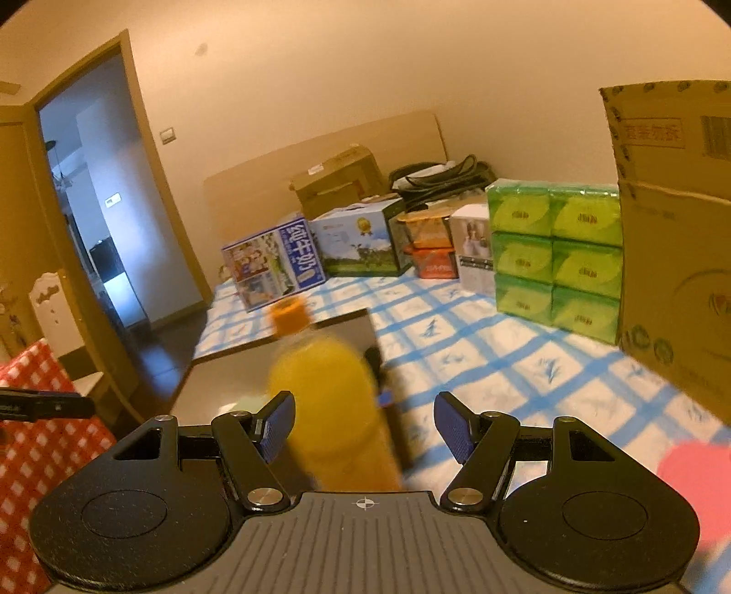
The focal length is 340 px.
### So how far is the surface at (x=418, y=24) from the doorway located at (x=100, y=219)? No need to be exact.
308 cm

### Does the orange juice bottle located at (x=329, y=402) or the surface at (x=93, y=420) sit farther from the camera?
the surface at (x=93, y=420)

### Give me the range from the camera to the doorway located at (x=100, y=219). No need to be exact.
243 cm

